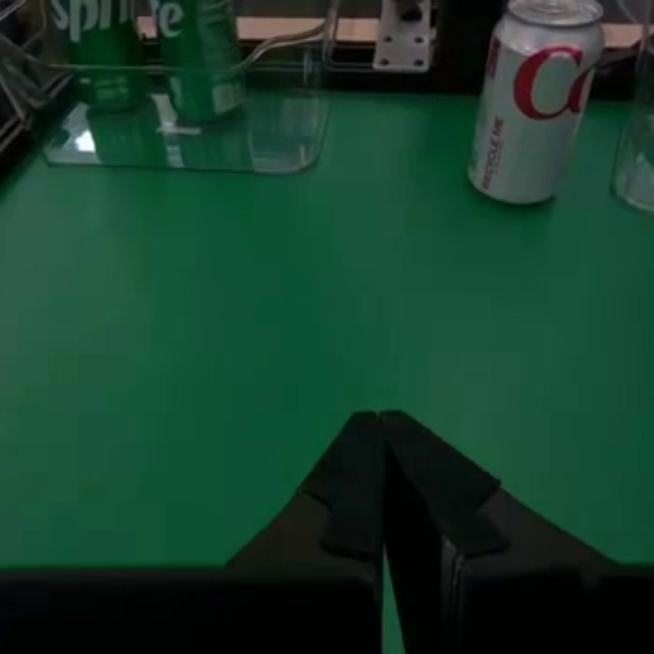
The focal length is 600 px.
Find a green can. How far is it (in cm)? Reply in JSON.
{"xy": [102, 30], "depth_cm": 47.9}
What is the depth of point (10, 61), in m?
0.448
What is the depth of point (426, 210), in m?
0.427
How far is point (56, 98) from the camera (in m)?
0.508
